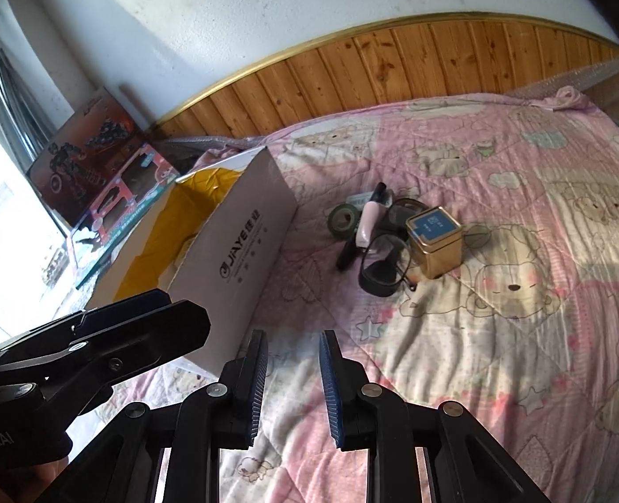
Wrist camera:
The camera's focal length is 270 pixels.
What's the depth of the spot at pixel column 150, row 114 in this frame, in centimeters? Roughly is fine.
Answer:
79 cm
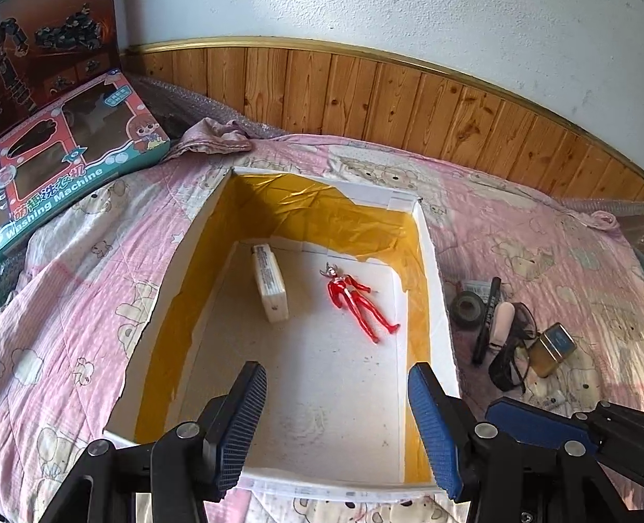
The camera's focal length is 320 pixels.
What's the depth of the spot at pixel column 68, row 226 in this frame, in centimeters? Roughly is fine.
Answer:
39 cm
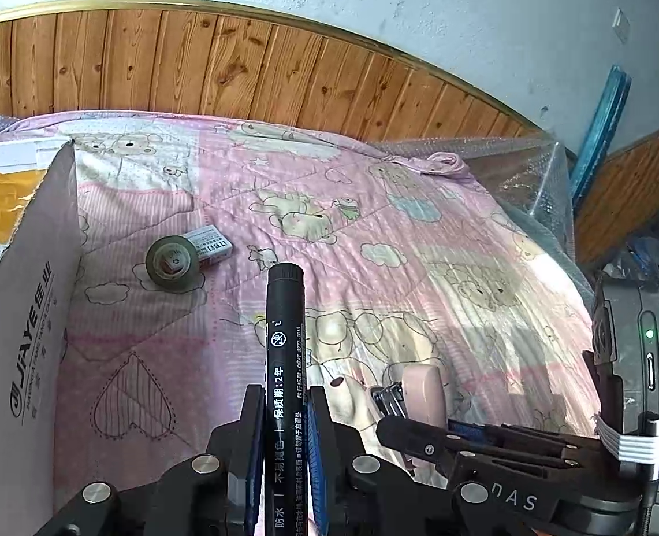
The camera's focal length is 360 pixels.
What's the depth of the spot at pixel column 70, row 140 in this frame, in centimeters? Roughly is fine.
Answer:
21 cm
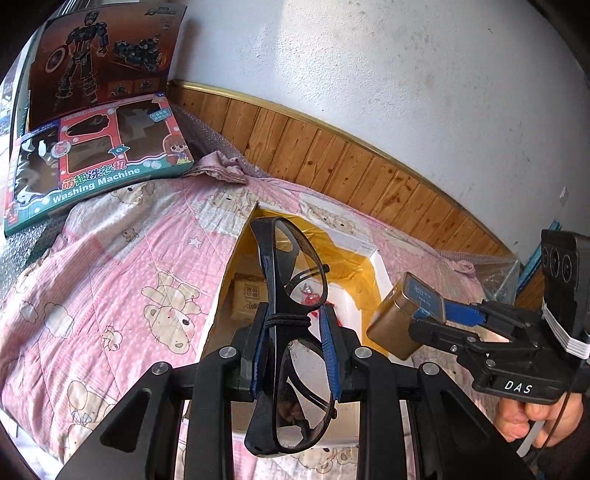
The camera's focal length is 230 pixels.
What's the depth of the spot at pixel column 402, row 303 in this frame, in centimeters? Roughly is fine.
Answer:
15 cm
